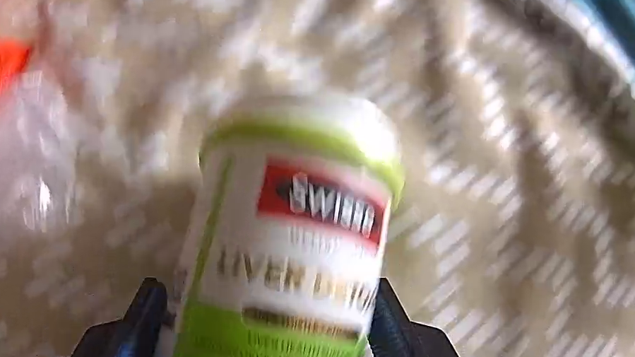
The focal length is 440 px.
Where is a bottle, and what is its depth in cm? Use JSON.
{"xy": [289, 288], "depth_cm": 8.4}
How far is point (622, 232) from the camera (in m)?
0.138
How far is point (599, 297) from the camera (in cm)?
12.7
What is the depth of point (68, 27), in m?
0.170
